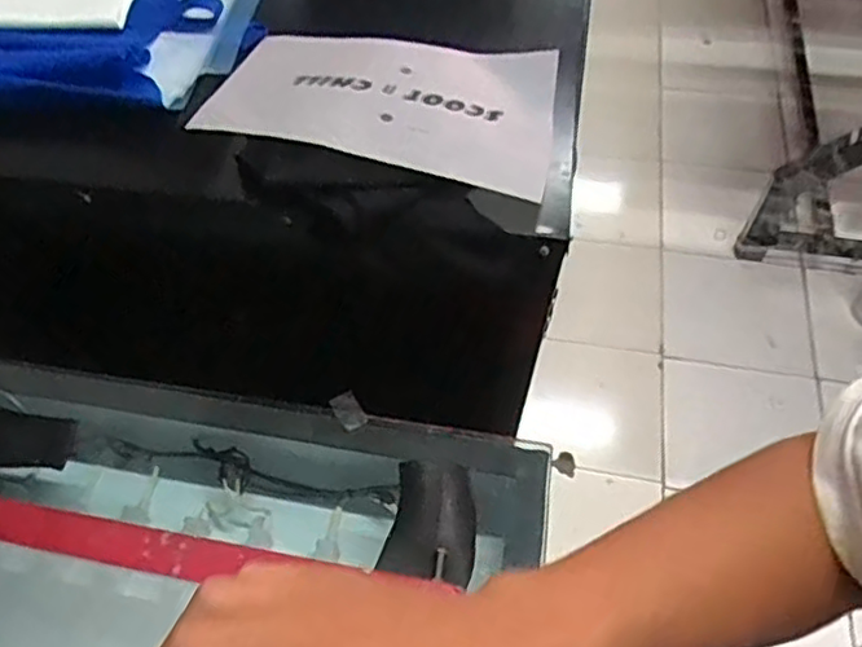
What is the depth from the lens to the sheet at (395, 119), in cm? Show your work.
Edge pixels: (199, 107), (547, 183)
Physical span parallel to the image plane ≈ 33.1 cm
Apparent span = sqrt((547 - 199)^2 + (183 - 107)^2) = 356 px
Focal length ≈ 770 px
Depth = focal length * physical span / apparent span = 770 * 33.1 / 356 = 71.6 cm
